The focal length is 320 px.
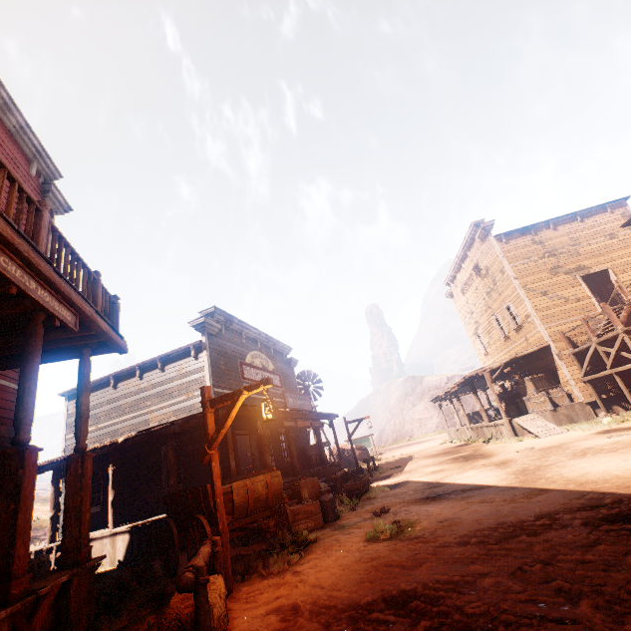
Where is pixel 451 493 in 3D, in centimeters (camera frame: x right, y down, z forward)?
(342, 450, 800)

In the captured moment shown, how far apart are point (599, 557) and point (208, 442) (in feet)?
18.0

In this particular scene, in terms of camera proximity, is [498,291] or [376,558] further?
[498,291]

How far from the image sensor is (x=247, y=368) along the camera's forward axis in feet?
54.4

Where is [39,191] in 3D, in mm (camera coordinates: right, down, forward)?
(-9240, -4125, 10739)

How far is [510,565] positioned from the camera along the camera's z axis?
3.69m

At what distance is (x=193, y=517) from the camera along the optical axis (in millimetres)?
6353

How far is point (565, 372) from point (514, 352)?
14.6 feet

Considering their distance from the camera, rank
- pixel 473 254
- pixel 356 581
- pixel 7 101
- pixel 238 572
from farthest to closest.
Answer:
pixel 473 254 → pixel 7 101 → pixel 238 572 → pixel 356 581

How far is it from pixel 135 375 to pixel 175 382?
239 centimetres

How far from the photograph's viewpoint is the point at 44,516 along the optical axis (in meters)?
30.9

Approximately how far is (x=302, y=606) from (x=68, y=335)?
5.75 m

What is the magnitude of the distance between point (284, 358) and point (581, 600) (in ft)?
64.2

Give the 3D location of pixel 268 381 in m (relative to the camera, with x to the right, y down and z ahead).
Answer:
(-0.82, 1.16, 5.58)

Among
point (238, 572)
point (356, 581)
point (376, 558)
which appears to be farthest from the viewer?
point (238, 572)

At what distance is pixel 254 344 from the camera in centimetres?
1829

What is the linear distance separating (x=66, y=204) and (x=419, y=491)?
51.0 feet

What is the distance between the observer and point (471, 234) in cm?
2171

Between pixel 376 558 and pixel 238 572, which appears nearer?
pixel 376 558

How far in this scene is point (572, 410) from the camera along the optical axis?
51.5 ft

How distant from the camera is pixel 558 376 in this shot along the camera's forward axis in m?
17.0

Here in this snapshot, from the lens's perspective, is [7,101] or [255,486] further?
[7,101]

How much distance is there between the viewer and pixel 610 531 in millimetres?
3873
